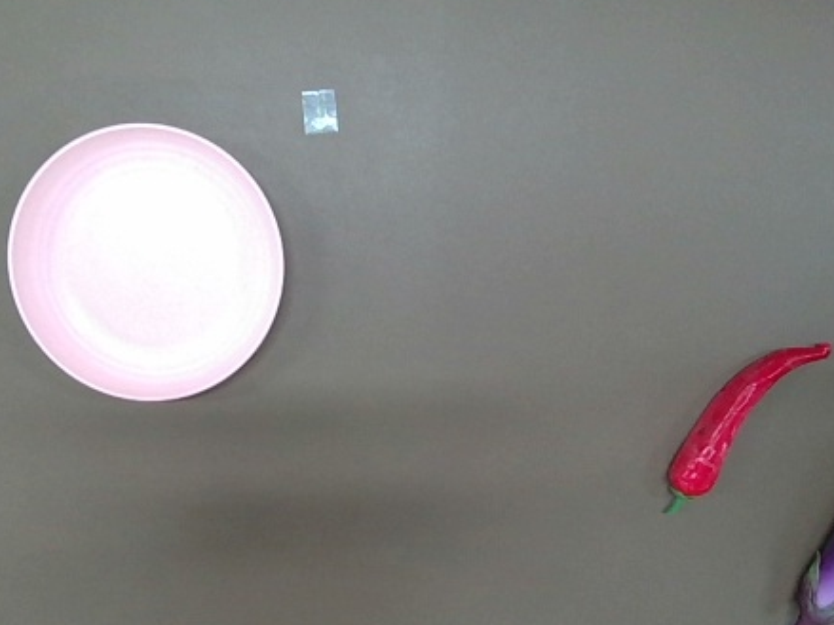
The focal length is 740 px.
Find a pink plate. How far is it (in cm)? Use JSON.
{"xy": [147, 263], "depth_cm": 54.4}
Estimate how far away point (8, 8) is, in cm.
52.0
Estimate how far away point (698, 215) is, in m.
0.552
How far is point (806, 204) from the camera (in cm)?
55.1
